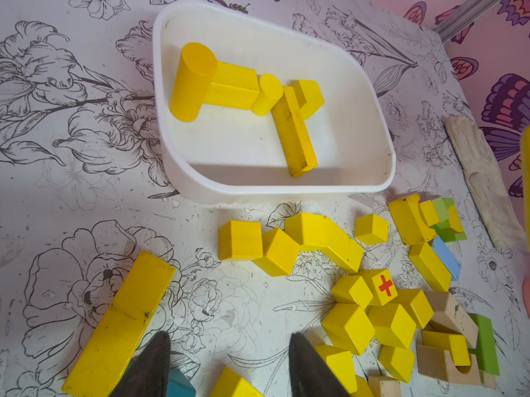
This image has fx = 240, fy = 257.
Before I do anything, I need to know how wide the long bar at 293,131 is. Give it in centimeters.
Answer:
3.1
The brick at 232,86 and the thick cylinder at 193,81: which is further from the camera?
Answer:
brick
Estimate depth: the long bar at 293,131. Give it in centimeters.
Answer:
26.4
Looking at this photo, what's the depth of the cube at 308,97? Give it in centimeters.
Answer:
28.3
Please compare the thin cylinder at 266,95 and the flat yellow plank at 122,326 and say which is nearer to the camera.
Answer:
flat yellow plank
